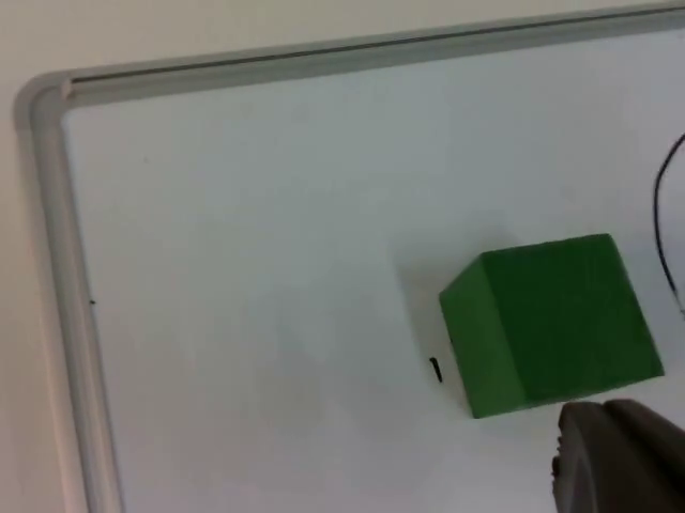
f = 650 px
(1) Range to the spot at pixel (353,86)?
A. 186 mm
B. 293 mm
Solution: B. 293 mm
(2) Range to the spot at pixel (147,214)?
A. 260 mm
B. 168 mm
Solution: A. 260 mm
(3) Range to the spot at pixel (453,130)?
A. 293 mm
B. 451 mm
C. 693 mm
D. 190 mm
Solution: A. 293 mm
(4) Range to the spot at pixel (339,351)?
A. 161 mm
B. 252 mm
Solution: B. 252 mm
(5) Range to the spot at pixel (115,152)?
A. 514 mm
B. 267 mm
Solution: B. 267 mm
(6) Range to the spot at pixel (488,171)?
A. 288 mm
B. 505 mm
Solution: A. 288 mm
